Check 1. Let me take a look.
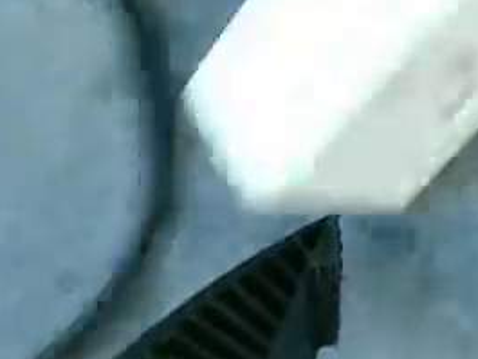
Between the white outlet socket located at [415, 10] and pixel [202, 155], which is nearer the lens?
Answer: The white outlet socket located at [415, 10]
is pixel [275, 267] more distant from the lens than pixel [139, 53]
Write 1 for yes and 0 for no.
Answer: 0
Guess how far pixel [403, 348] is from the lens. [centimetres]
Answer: Approx. 14.3 cm
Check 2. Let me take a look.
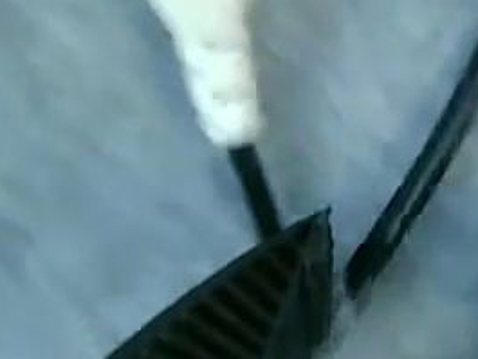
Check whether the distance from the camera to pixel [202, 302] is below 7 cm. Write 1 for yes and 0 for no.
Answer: 0
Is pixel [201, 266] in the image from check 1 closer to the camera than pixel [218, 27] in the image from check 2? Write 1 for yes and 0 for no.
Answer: 0
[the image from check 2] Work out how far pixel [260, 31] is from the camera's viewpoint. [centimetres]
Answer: Approx. 12.4 cm
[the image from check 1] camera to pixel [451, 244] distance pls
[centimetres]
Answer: Approx. 13.3 cm
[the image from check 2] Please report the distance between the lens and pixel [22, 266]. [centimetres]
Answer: Approx. 15.1 cm
